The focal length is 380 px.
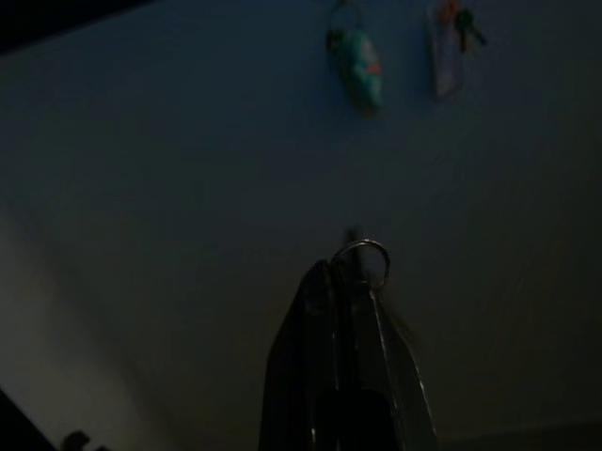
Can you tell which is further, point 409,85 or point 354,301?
point 409,85

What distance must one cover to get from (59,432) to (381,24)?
2.378ft

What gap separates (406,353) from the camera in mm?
72

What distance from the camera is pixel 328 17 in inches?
17.72

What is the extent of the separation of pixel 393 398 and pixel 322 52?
471 mm

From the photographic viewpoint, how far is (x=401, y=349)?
0.072 metres

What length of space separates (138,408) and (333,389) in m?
0.841

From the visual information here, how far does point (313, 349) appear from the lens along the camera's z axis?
0.079 meters

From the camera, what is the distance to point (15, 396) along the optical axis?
20.19 inches

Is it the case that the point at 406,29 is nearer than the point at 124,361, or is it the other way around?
the point at 406,29

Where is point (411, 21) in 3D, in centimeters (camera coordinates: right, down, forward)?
(12.9, -24.4, 45.0)

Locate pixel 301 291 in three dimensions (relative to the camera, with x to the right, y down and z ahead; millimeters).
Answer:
(0, 16, 95)

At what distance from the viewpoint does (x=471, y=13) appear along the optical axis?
444 millimetres

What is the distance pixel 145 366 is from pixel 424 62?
74.9 cm

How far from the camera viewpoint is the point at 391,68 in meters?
0.475

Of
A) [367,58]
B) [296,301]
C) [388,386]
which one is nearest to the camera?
[388,386]

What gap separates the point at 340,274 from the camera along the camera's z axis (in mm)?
92
